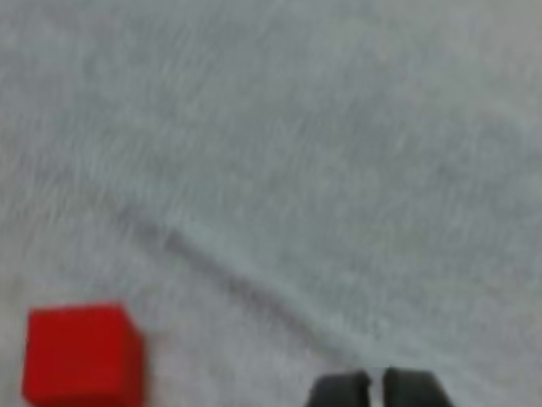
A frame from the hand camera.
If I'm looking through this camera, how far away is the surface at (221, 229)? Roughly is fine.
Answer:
46 cm
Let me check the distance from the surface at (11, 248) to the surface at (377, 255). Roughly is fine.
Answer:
17 cm
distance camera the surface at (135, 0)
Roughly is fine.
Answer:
54 cm
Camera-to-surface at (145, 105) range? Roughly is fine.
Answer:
50 cm
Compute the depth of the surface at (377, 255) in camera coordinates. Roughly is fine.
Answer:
44 cm
